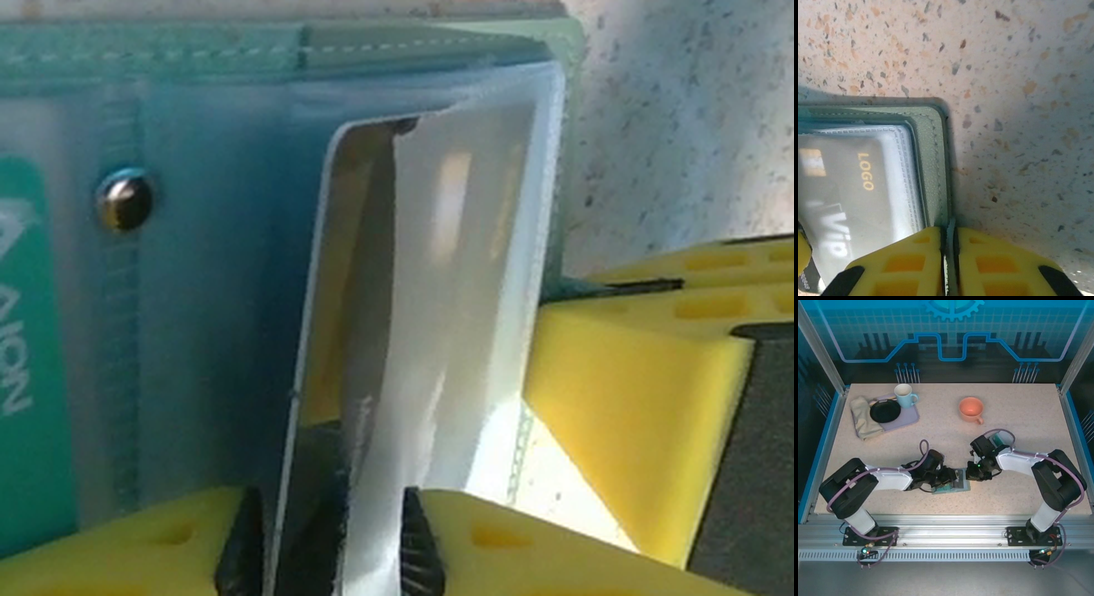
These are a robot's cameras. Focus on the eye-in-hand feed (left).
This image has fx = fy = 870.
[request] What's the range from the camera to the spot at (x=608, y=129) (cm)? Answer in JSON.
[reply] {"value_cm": 15.0}
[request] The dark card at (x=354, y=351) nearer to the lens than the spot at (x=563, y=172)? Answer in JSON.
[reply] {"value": true}
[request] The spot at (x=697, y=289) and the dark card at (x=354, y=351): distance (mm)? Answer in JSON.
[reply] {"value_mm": 64}
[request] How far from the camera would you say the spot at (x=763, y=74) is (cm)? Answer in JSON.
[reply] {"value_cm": 19.3}
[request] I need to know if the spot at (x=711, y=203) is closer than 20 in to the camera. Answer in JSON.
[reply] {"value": true}
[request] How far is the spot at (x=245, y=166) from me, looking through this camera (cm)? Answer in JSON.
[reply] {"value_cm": 8.8}
